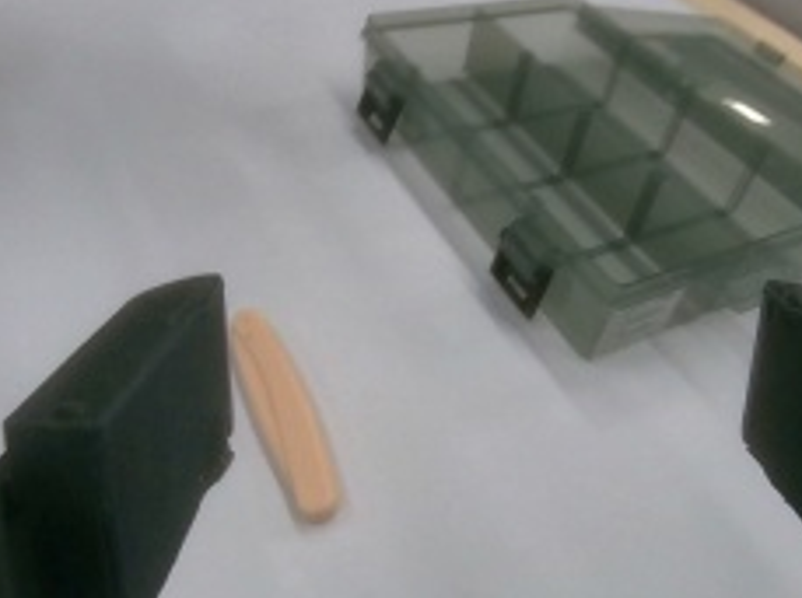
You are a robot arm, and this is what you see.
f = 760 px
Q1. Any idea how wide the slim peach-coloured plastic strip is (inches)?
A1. About 0.7 inches.

